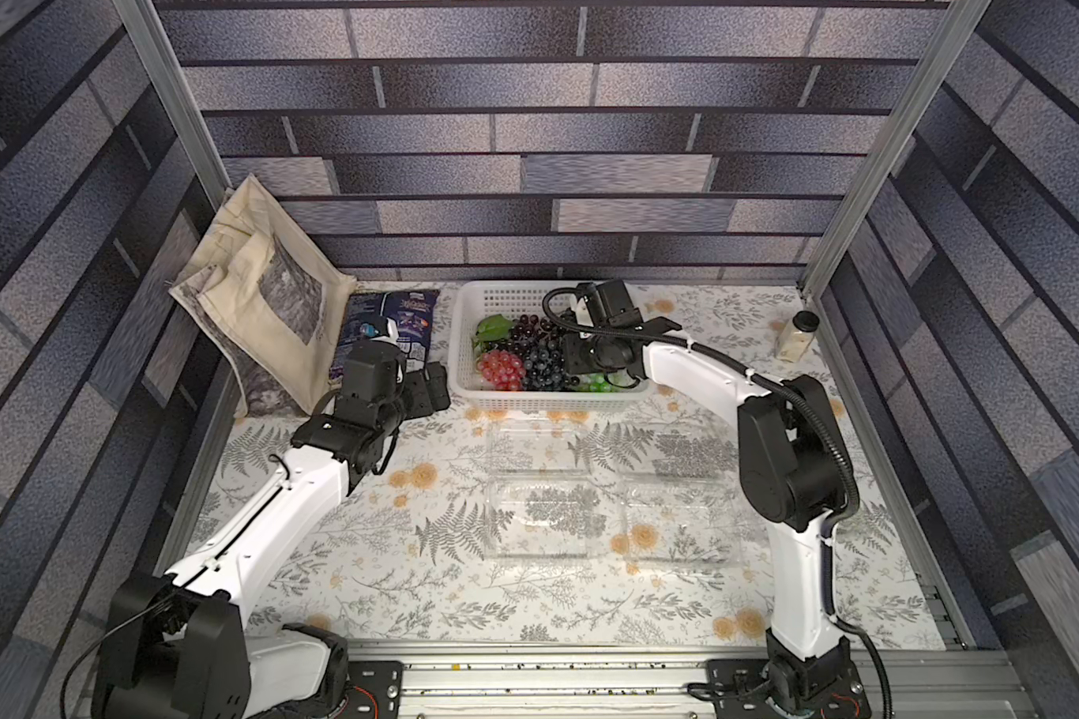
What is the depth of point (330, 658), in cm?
65.3
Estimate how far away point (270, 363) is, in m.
0.952
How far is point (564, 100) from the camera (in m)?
0.970
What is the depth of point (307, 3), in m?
0.842
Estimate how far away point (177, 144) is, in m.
0.968
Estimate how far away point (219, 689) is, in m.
0.417
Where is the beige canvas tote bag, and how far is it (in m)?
(270, 303), 0.960 m
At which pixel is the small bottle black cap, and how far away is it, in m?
(799, 332), 1.043 m
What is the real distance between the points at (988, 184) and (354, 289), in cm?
109.9
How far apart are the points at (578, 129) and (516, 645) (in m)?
0.836
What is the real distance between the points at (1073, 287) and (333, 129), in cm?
107.3
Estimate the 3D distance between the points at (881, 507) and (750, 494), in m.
0.487
